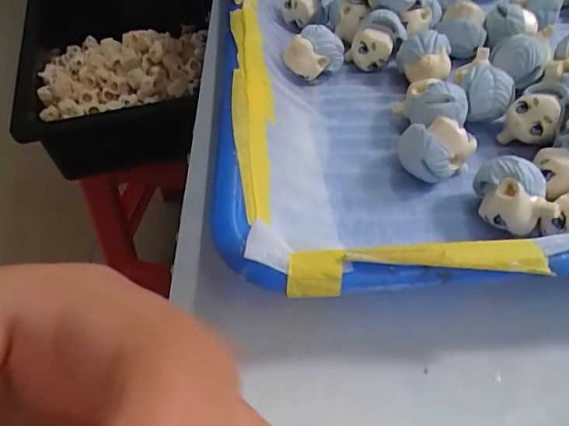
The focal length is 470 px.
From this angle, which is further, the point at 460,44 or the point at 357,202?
the point at 460,44

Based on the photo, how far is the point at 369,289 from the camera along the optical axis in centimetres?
13.6

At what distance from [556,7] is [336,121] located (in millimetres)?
130

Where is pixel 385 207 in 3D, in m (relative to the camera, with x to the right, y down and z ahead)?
(0.039, -0.002, 0.182)

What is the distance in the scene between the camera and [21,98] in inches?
19.59

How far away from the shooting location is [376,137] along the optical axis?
8.02 inches

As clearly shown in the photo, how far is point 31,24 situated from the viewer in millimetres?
599

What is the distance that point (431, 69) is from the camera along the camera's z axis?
20.7 cm

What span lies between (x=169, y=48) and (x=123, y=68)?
0.06m

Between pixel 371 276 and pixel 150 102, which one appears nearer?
pixel 371 276

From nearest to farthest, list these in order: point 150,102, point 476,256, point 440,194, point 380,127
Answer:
point 476,256 → point 440,194 → point 380,127 → point 150,102

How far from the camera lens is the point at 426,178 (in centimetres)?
18.2

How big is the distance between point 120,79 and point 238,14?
313 mm

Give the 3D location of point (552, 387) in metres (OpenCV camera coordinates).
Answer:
(0.081, 0.053, 0.141)

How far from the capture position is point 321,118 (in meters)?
0.21

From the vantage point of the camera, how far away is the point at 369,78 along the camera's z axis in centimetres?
23.0

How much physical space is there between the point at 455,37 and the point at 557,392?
16.1 cm

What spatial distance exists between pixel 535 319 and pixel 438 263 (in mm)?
48

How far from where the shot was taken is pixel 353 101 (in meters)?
0.22

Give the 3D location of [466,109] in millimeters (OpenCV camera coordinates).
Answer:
(74, -42, 192)

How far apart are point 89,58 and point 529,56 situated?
46.8 centimetres

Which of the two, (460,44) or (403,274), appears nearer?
(403,274)

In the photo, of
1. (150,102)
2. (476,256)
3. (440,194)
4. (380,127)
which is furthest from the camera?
(150,102)
